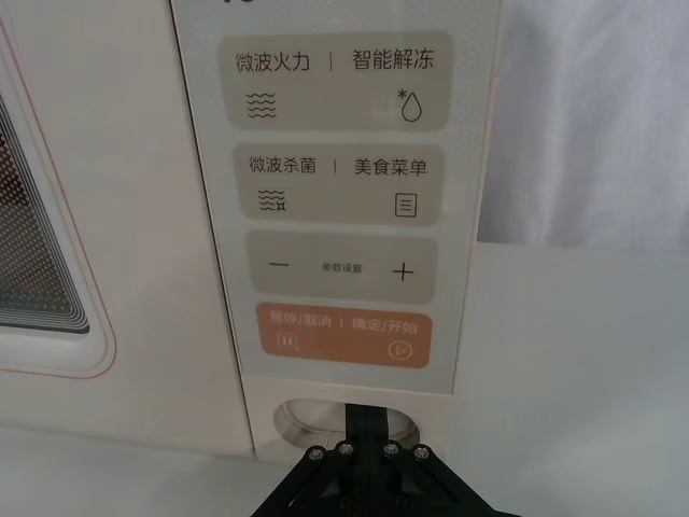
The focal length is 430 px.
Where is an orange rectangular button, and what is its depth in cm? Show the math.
Location: (364, 336)
Endpoints: (259, 329), (431, 341)
Size in the image = √((431 - 259)² + (341 - 329)²) = 172 px
True size ≈ 5.9 cm
Depth = focal length × true size / size in the image = 430 × 5.9 / 172 = 14.8 cm
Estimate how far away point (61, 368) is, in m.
0.180
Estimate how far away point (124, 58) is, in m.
0.112
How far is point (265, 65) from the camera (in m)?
0.106
